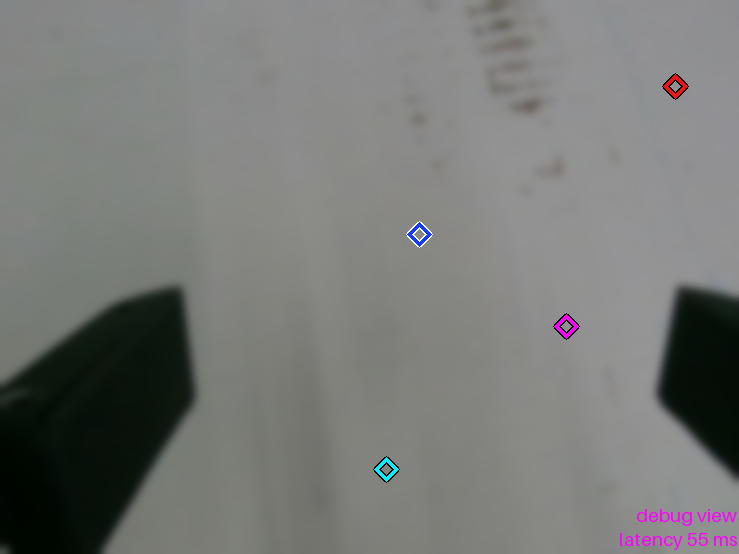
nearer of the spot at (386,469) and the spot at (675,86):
spot at (386,469)
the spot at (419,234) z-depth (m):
0.21
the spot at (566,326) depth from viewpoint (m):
0.21
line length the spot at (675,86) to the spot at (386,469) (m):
0.23
